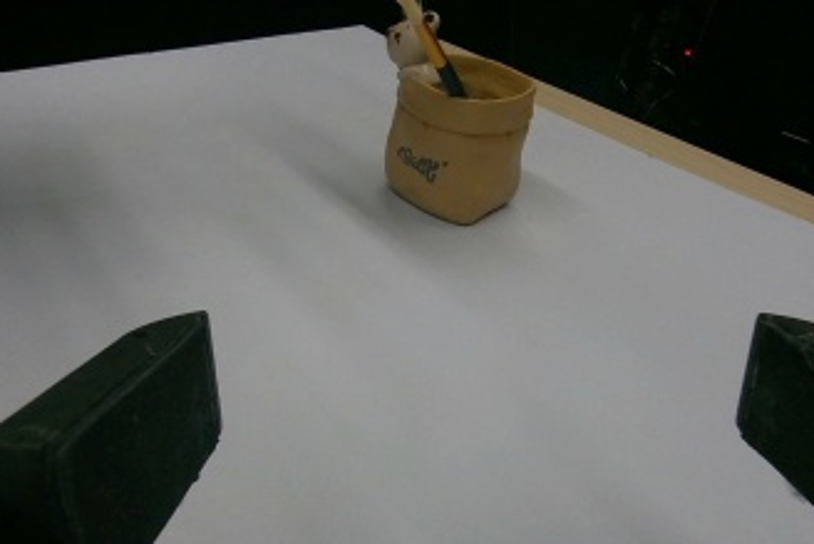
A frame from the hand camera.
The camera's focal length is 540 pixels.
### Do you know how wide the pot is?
The pot: about 3.0 inches.

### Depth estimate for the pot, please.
Roughly 11.4 inches from the viewpoint.

